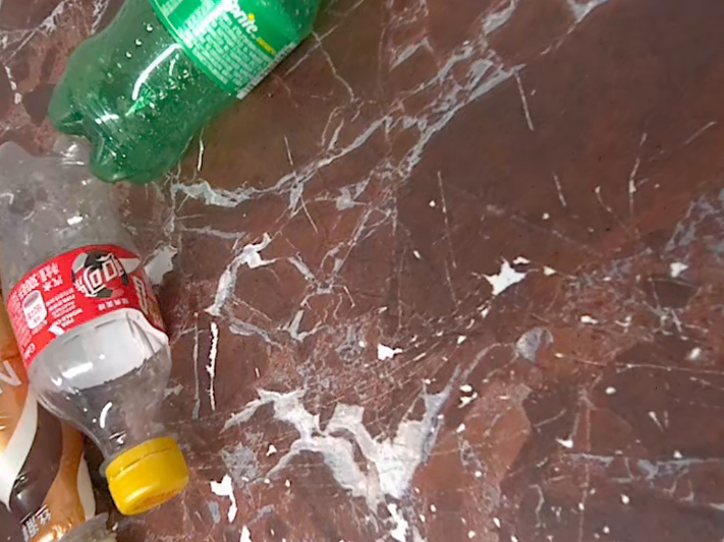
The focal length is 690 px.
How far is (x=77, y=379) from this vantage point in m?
0.25

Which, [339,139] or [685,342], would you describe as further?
[339,139]

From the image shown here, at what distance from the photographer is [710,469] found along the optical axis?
0.723ft

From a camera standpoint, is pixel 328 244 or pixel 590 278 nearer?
pixel 590 278

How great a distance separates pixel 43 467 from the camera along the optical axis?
277mm

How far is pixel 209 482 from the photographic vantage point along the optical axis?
285 mm

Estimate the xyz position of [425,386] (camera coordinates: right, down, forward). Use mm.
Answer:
(20, 40, 256)

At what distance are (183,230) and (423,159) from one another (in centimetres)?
11.5

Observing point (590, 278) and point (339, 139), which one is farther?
point (339, 139)

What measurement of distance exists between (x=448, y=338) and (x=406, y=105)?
8.7 centimetres

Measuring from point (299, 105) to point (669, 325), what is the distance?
0.528 feet

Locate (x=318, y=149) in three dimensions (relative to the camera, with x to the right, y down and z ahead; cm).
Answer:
(-2.1, -4.7, 28.9)

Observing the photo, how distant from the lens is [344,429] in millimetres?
266

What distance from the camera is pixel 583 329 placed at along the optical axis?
0.24 meters

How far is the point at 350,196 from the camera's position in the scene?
0.918 feet

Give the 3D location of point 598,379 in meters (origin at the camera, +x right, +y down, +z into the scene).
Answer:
(0.073, 0.033, 0.235)

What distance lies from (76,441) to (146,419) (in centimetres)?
5.9

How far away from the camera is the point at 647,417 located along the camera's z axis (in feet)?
0.75

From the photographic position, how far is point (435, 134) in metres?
0.27

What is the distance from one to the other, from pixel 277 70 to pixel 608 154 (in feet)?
0.46

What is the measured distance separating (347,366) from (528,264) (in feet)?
0.25
